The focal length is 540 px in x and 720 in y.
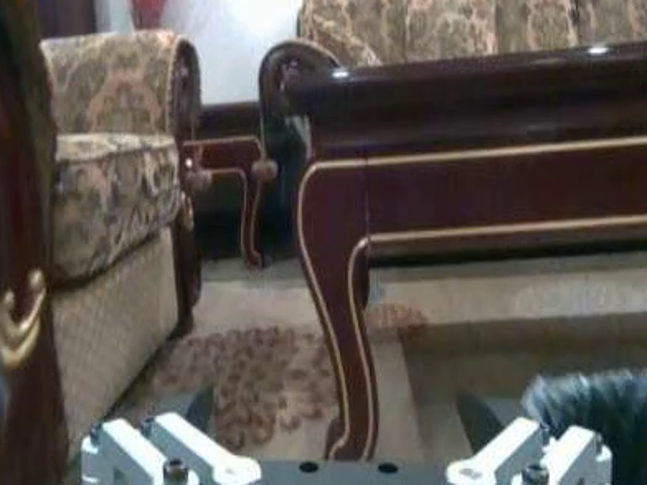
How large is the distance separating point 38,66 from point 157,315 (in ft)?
2.135

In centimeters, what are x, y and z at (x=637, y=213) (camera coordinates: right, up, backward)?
(47.3, 3.4, -81.5)

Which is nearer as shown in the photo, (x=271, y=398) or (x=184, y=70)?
(x=271, y=398)

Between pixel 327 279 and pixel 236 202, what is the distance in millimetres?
1263

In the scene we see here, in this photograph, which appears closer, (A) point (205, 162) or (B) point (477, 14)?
(A) point (205, 162)

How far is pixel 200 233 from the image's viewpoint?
209.7cm

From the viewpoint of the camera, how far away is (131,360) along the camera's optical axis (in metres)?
1.147

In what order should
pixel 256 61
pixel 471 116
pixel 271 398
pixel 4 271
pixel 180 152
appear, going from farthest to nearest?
pixel 256 61
pixel 180 152
pixel 271 398
pixel 471 116
pixel 4 271

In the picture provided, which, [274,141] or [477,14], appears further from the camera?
[477,14]

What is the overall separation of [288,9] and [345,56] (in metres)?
0.888

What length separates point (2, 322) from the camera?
0.714 m

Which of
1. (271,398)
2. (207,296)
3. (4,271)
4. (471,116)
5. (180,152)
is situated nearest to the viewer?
(4,271)

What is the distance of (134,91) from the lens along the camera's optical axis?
4.551ft

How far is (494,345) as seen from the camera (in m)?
1.329

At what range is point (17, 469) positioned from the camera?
74.1cm

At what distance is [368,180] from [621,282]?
1207 millimetres

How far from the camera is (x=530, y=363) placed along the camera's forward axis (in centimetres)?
123.2

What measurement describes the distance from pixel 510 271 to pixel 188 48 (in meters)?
1.202

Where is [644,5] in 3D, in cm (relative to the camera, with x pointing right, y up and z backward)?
(140.4, 78.3, -234.8)

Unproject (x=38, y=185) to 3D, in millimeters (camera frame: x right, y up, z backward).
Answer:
(-423, 64, -773)

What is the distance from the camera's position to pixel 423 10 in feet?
7.561

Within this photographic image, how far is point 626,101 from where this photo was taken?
79.2 centimetres

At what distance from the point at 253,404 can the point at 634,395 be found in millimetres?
795
